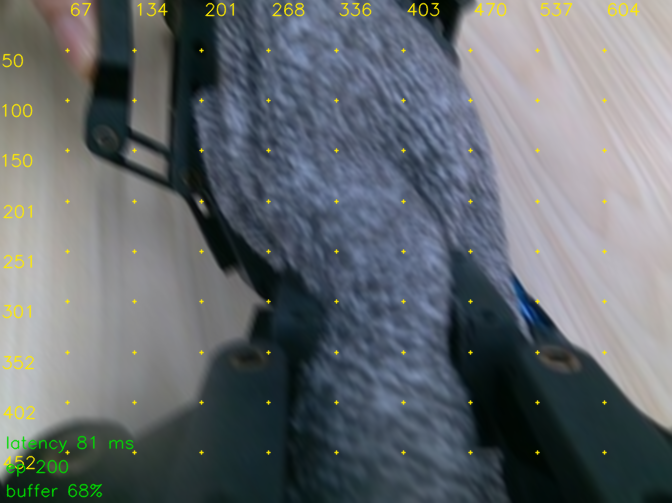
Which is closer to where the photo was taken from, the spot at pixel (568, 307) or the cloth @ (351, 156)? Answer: the cloth @ (351, 156)
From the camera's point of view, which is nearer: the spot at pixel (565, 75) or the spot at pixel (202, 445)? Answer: the spot at pixel (202, 445)
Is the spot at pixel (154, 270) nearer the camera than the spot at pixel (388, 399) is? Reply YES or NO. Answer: NO
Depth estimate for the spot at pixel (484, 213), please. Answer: 11.6cm
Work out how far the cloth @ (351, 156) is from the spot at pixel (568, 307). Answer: 11.4cm
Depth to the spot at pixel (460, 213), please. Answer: 10.1cm
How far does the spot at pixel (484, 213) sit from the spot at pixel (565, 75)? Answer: 14.3cm
